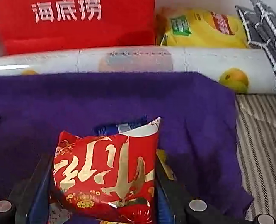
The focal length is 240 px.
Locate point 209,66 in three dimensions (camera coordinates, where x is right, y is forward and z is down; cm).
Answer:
(8.4, 26.6, -5.1)

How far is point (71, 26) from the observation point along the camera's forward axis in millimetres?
289

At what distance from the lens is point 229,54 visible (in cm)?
27.4

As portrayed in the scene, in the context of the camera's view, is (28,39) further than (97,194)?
Yes

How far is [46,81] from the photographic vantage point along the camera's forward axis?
0.863ft

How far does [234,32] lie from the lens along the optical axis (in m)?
0.33

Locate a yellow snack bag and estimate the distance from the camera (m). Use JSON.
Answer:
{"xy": [204, 29], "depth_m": 0.323}

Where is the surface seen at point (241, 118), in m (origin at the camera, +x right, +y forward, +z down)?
(0.122, 0.263, 0.008)

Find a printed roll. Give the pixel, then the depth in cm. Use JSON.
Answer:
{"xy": [103, 64], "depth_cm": 26.5}

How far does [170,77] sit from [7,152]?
0.626 ft

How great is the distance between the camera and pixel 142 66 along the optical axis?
0.26 metres

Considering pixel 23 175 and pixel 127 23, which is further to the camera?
pixel 127 23

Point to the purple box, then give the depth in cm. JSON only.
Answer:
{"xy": [64, 103], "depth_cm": 26.6}

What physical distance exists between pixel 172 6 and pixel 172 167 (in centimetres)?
27.8

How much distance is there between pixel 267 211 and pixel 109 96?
0.675 feet

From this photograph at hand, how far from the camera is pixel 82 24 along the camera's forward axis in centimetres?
28.6

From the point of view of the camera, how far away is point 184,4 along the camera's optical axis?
0.37 metres

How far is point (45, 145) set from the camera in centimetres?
22.5

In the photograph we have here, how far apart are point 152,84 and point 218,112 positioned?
0.258 feet

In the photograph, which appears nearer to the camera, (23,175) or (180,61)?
(23,175)
